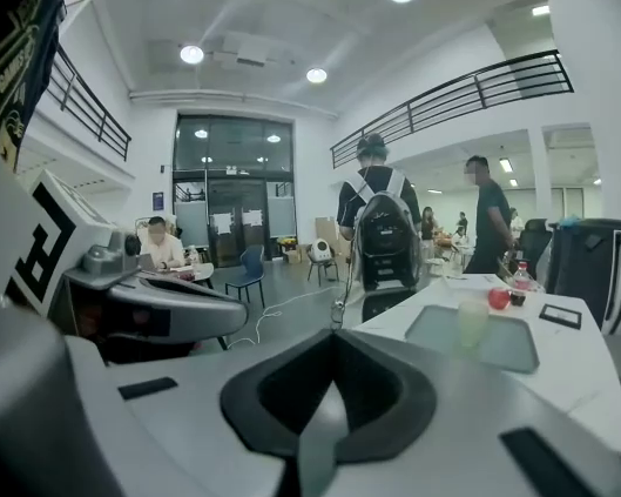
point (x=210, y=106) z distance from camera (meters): 4.3
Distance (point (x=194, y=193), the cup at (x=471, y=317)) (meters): 6.0
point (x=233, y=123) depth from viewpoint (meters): 4.8
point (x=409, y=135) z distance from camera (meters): 3.0
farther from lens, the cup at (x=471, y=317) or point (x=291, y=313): point (x=291, y=313)
